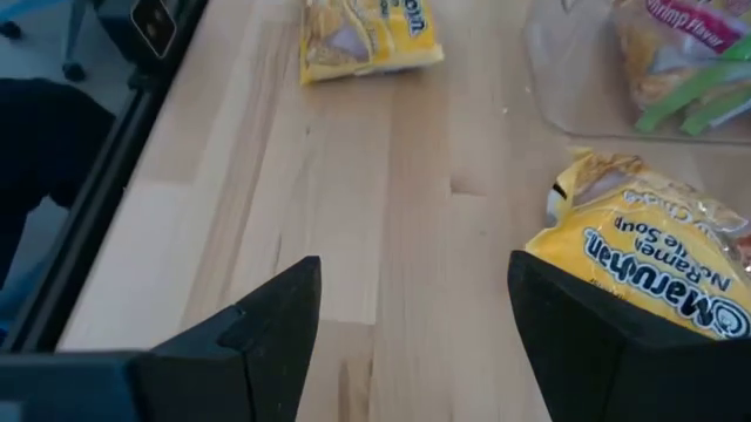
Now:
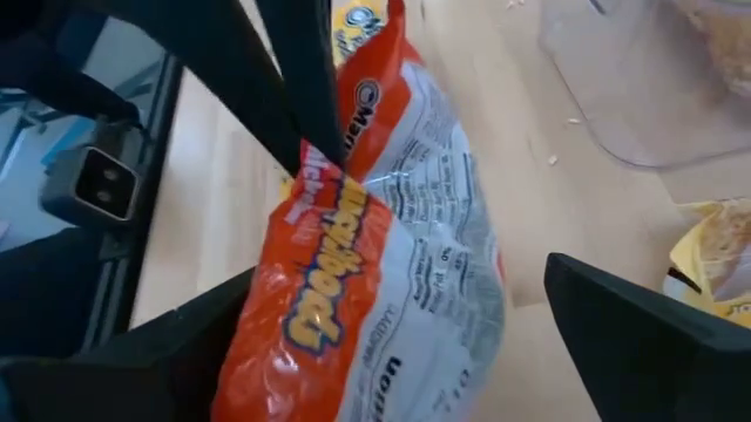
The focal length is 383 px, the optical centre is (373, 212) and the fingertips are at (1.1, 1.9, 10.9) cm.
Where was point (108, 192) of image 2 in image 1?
[154, 28]
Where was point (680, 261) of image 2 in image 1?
[561, 183]
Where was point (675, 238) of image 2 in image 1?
[562, 169]
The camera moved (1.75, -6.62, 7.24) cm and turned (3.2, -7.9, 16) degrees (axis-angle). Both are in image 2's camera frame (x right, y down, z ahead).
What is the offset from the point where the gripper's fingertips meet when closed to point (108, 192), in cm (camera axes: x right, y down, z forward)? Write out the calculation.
In image 1: (154, 28)
Lens distortion: small
Without the rotation = (154, 28) rotated by (-3.2, 7.9, -16) degrees = (188, 119)
Parallax in x = 188 − 108 = 80 px
Pixels from centre = 188 − 373 = -185 px
Depth = (focal length × move right − pixels from centre × move ahead) / parallax = (383 × 1.75 − (-185) × 7.24) / 80 = (670.25 − (-1339.4)) / 80 = 2009.65 / 80 = 25.1 cm
Right of the camera ≈ -17.6 cm
Down from the camera ≈ -1.3 cm
From the fingertips = (right, down, depth) − fingertips = (-17.6, -1.3, 25.1) − (1.1, 1.9, 10.9) = (-18.7, -3.2, 14.2) cm
Between the fingers? no
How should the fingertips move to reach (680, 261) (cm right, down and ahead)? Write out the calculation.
In image 1: (561, 183)
Lens distortion: small
Without the rotation = (561, 183) rotated by (-3.2, 7.9, -16) degrees = (616, 141)
Parallax in y = 141 − 261 = -120 px
Pixels from centre = 141 − 212 = -71 px
Depth = (focal length × move down − pixels from centre × move ahead) / parallax = (383 × (-6.62) − (-71) × 7.24) / (-120) = (-2535.46 − (-514.04)) / (-120) = -2021.42 / (-120) = 16.8 cm
Right of the camera ≈ 13.6 cm
Down from the camera ≈ 2.2 cm
From the fingertips = (right, down, depth) − fingertips = (13.6, 2.2, 16.8) − (1.1, 1.9, 10.9) = (12.5, 0.3, 5.9) cm
Between the fingers? no
